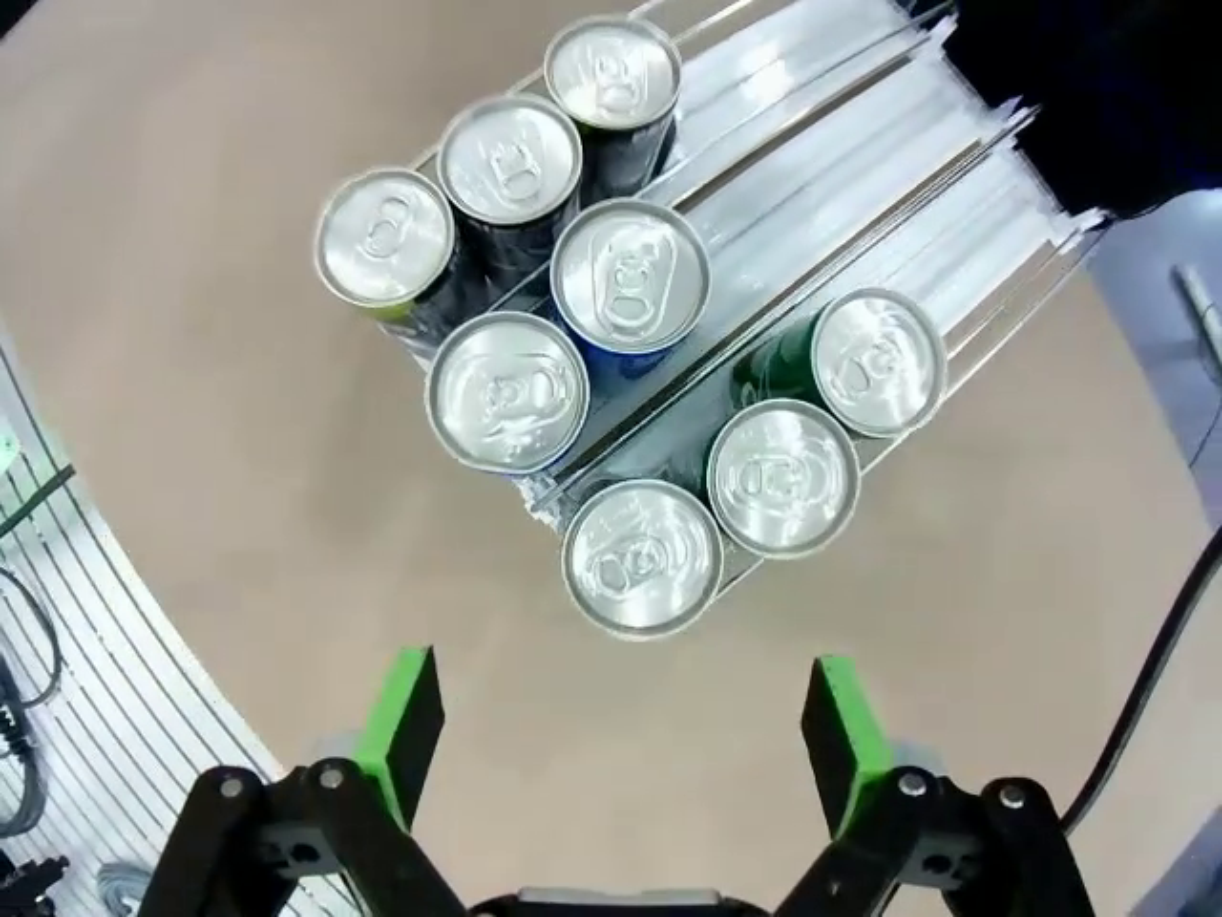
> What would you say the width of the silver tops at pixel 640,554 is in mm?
It's about 51 mm across.
